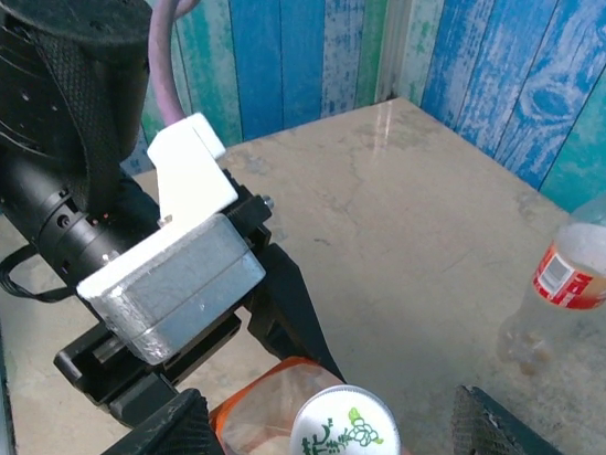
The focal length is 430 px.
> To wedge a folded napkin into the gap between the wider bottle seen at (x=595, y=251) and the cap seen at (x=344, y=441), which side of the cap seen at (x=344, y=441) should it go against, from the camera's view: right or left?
right
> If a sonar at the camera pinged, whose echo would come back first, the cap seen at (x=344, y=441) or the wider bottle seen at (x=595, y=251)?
the cap
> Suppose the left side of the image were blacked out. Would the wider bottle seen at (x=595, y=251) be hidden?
no
